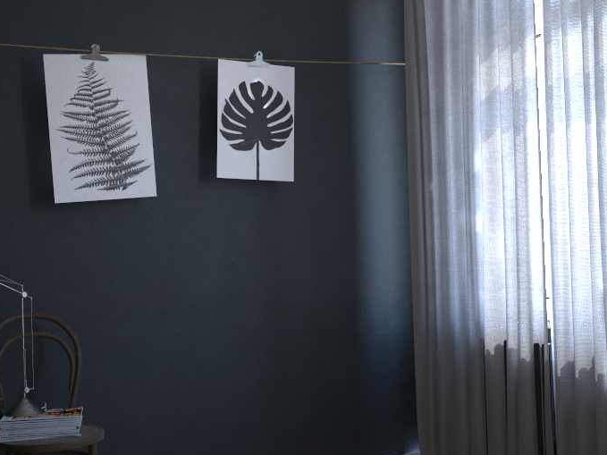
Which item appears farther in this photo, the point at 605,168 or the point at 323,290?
the point at 323,290

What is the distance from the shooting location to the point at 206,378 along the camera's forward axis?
3775 mm

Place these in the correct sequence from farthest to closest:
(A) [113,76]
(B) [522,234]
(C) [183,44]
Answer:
(C) [183,44] > (A) [113,76] > (B) [522,234]

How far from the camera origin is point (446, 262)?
12.8ft

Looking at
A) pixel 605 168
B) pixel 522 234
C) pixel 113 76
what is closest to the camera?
pixel 605 168

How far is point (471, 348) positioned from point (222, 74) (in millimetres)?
1729

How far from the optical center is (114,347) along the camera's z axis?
11.8 ft

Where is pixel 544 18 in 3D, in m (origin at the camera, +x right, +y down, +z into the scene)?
(0.94, -0.81, 3.22)

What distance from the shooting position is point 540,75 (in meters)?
3.86

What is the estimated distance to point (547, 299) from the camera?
3766mm

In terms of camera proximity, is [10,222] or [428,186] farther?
[428,186]

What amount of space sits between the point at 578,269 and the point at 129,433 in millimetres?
2075

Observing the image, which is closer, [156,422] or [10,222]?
[10,222]

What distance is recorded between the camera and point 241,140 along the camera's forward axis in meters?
3.82

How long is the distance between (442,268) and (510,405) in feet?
2.46

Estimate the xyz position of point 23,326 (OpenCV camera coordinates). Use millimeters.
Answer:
(-1129, 400, 3118)

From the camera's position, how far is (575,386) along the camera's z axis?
3061mm

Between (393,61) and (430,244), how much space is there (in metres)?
1.05

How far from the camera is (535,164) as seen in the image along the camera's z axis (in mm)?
3372

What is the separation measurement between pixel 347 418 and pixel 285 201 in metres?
1.17

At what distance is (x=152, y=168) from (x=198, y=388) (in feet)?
3.51

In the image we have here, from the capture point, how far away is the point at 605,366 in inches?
116

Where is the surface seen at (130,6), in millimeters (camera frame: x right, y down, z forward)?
(-818, -1040, 3736)
